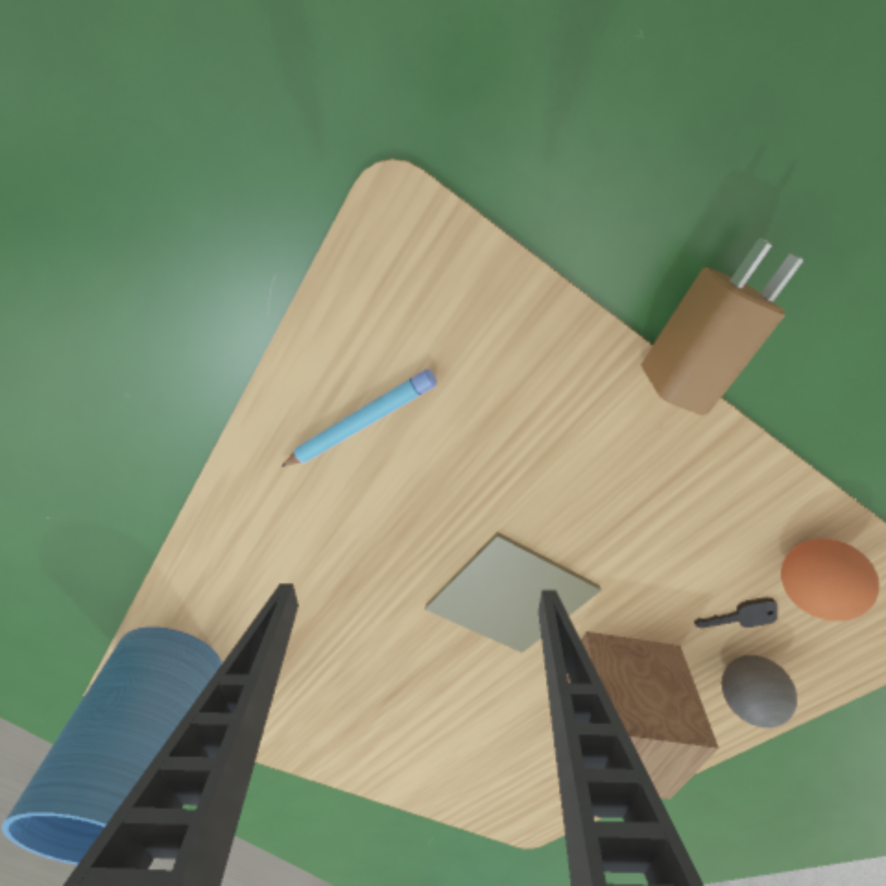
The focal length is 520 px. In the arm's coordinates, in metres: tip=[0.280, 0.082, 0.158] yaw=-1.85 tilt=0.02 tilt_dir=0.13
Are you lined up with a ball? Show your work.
Ball: at (829, 580)
Going straight down, the gripper lands at: (437, 406)
Offset right in the picture ≈ 0.185 m
Offset up in the picture ≈ -0.071 m
Picture right, in the arm's axes = (cos(yaw), sin(yaw)) = (cos(-1.85), sin(-1.85)) = (-0.276, -0.961)
Picture up, in the arm's axes = (-sin(yaw), cos(yaw)) = (0.961, -0.276)
Move = offset right × picture right + offset up × picture up = 0.185 × (-0.276, -0.961) + (-0.071) × (0.961, -0.276) = (-0.119, -0.158) m
Target = tip + move = (0.280, 0.082) + (-0.119, -0.158) = (0.161, -0.076) m
Distance to move = √((-0.119)² + (-0.158)²) = 0.198 m
Lined up (within 0.02 m)? 0.198 ≥ 0.02, so no
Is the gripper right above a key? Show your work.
Key: at (744, 613)
Going straight down, the gripper lands at: (437, 406)
Offset right in the picture ≈ 0.177 m
Offset up in the picture ≈ -0.131 m
Picture right, in the arm's axes = (cos(yaw), sin(yaw)) = (cos(-1.85), sin(-1.85)) = (-0.276, -0.961)
Picture up, in the arm's axes = (-sin(yaw), cos(yaw)) = (0.961, -0.276)
Move = offset right × picture right + offset up × picture up = 0.177 × (-0.276, -0.961) + (-0.131) × (0.961, -0.276) = (-0.175, -0.134) m
Target = tip + move = (0.280, 0.082) + (-0.175, -0.134) = (0.105, -0.052) m
Distance to move = √((-0.175)² + (-0.134)²) = 0.220 m
Lined up (within 0.02 m)? 0.220 ≥ 0.02, so no
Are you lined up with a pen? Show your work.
Pen: at (364, 418)
Going straight down, the gripper lands at: (437, 406)
Offset right in the picture ≈ -0.032 m
Offset up in the picture ≈ -0.002 m
Picture right, in the arm's axes = (cos(yaw), sin(yaw)) = (cos(-1.85), sin(-1.85)) = (-0.276, -0.961)
Picture up, in the arm's axes = (-sin(yaw), cos(yaw)) = (0.961, -0.276)
Move = offset right × picture right + offset up × picture up = -0.032 × (-0.276, -0.961) + (-0.002) × (0.961, -0.276) = (0.007, 0.031) m
Target = tip + move = (0.280, 0.082) + (0.007, 0.031) = (0.287, 0.113) m
Distance to move = √(0.007² + 0.031²) = 0.032 m
Lined up (within 0.02 m)? 0.032 ≥ 0.02, so no
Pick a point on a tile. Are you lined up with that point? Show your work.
Tile: at (508, 593)
Going straight down, the gripper lands at: (437, 406)
Offset right in the picture ≈ 0.040 m
Offset up in the picture ≈ -0.119 m
Picture right, in the arm's axes = (cos(yaw), sin(yaw)) = (cos(-1.85), sin(-1.85)) = (-0.276, -0.961)
Picture up, in the arm's axes = (-sin(yaw), cos(yaw)) = (0.961, -0.276)
Move = offset right × picture right + offset up × picture up = 0.040 × (-0.276, -0.961) + (-0.119) × (0.961, -0.276) = (-0.125, -0.006) m
Target = tip + move = (0.280, 0.082) + (-0.125, -0.006) = (0.155, 0.076) m
Distance to move = √((-0.125)² + (-0.006)²) = 0.125 m
Lined up (within 0.02 m)? 0.125 ≥ 0.02, so no
